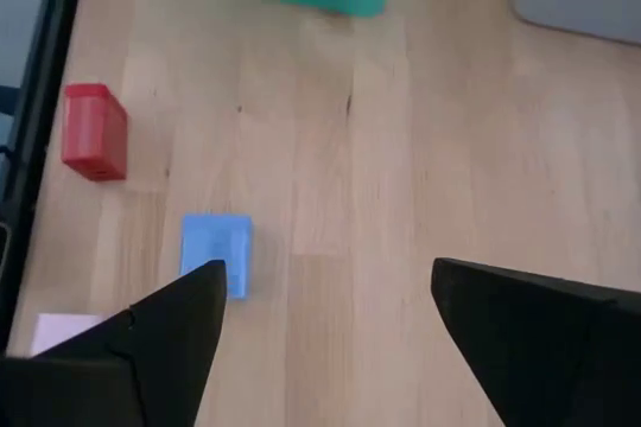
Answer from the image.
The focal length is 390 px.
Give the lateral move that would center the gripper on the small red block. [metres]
Left: 0.145m.
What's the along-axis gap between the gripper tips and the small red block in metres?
~0.159m.
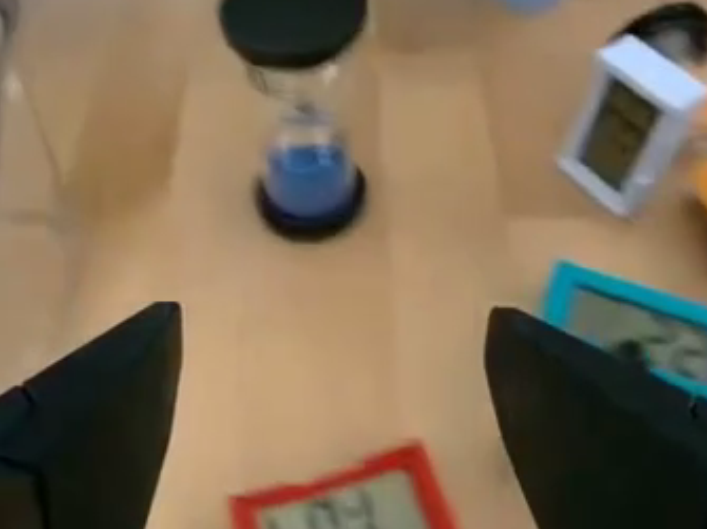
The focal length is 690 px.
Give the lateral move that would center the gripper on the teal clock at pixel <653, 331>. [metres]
Right: 0.117m.
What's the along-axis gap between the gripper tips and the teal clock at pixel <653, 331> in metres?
~0.102m.
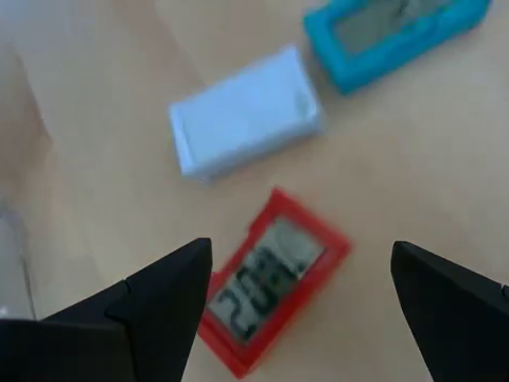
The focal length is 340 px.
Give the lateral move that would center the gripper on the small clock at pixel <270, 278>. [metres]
Left: 0.009m.
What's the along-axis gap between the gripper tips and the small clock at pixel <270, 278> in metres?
~0.012m.
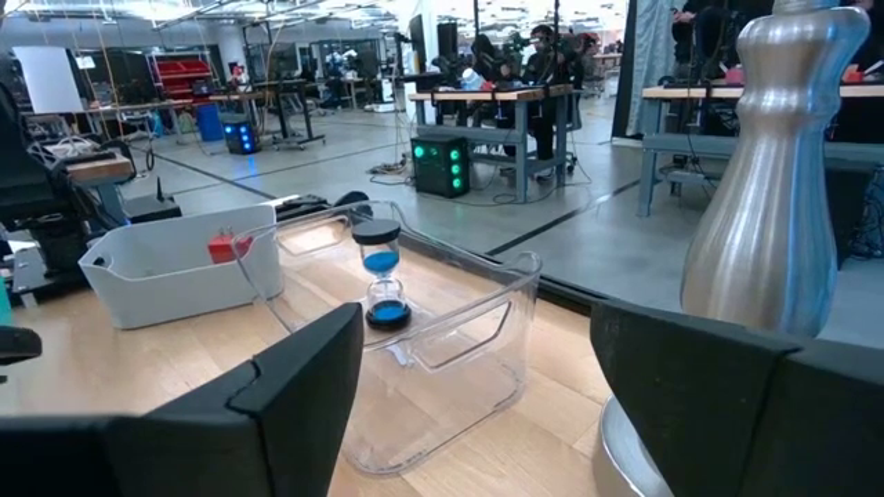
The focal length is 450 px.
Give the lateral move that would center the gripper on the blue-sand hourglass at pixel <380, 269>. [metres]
Left: 0.068m.
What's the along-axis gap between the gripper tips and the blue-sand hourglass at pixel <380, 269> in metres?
~0.294m.
